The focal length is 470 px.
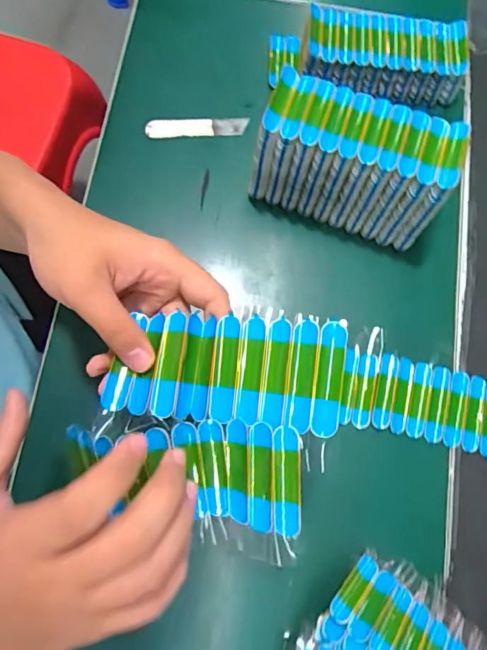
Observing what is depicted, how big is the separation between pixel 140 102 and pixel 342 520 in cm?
41.9

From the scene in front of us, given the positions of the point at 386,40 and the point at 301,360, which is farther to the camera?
the point at 386,40

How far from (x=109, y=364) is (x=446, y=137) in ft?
0.999

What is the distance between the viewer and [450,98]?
1.509ft

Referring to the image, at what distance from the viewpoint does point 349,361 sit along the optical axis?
406 millimetres

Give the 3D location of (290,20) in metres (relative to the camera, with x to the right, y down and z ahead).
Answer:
(0.048, -0.312, 0.478)

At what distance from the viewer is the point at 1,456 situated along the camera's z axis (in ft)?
0.840

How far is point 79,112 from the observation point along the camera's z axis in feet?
2.757

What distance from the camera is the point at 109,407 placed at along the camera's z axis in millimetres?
277

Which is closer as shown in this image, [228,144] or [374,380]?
[374,380]

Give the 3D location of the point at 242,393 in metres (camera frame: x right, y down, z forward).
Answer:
(-0.001, 0.039, 0.270)

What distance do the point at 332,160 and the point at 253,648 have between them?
0.372 metres

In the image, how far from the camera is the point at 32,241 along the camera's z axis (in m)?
0.275

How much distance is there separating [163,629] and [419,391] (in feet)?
0.903

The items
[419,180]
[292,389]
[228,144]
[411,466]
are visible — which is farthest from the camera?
[228,144]

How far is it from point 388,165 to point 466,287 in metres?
0.150

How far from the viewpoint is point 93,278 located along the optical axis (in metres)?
0.271

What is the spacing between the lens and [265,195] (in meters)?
0.426

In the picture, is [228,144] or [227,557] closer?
[227,557]

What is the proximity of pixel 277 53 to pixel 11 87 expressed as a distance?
1.875 ft

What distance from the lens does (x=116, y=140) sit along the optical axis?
447 mm

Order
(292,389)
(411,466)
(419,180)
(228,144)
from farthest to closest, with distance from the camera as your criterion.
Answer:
(228,144), (411,466), (419,180), (292,389)

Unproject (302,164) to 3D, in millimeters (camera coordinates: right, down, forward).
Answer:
(47, -128, 374)
